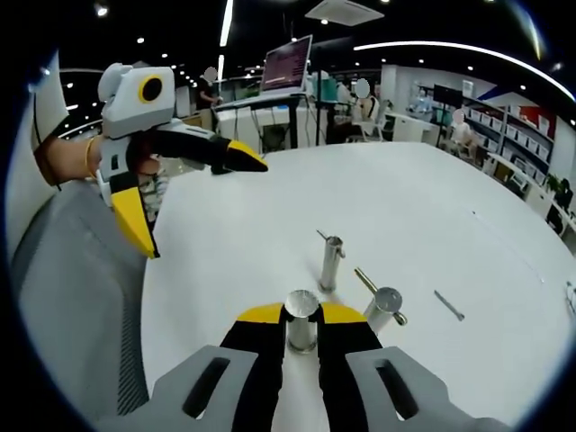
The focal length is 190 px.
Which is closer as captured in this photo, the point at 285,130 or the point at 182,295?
the point at 182,295

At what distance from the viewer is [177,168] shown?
255.5 cm

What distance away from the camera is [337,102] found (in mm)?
1576

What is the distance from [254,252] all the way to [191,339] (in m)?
0.124

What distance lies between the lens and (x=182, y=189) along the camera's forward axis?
364 millimetres

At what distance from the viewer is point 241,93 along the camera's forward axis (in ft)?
13.342

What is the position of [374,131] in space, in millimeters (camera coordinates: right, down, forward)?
(951, -1084, 2032)

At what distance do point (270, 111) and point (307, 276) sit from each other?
204.3cm

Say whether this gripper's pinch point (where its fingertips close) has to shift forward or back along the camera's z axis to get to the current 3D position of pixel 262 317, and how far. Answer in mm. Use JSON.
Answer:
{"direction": "back", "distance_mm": 36}

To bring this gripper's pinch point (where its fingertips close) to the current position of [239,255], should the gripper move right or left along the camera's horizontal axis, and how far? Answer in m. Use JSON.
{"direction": "left", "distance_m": 0.072}

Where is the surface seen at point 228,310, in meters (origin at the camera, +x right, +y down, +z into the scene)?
(-0.065, 0.086, 0.157)

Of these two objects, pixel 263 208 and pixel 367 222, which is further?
pixel 263 208

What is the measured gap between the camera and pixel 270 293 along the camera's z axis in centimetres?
17.5

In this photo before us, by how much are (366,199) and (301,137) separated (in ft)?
6.225

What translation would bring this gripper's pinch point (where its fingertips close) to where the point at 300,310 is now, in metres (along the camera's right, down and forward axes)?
(-0.002, -0.009, -0.021)

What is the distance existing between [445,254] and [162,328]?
1.156ft

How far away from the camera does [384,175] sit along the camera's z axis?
0.406 m

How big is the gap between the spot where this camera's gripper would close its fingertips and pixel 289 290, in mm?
55

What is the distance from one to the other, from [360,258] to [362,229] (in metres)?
0.057

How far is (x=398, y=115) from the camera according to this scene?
2.835 metres

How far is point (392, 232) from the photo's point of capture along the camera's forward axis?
0.245 m

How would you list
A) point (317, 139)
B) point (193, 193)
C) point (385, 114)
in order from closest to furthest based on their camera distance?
point (193, 193)
point (317, 139)
point (385, 114)

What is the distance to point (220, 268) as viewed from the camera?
0.652 feet

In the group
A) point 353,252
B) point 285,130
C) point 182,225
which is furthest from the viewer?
point 285,130

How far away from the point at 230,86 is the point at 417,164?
17.930 ft

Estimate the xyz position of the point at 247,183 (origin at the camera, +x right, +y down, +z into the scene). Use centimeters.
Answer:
(-10.0, -7.5, 37.3)

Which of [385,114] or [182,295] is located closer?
[182,295]
